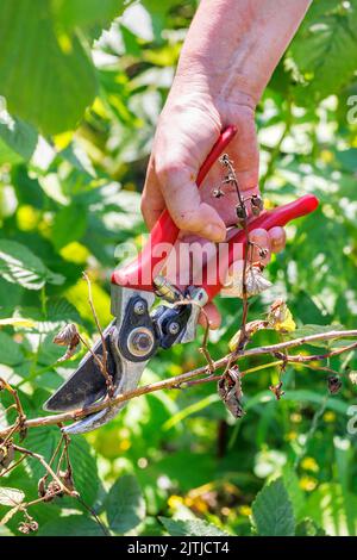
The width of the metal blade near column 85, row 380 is 23 mm.
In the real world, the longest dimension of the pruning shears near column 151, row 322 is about 212 mm.
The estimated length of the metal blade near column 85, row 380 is 61 mm.
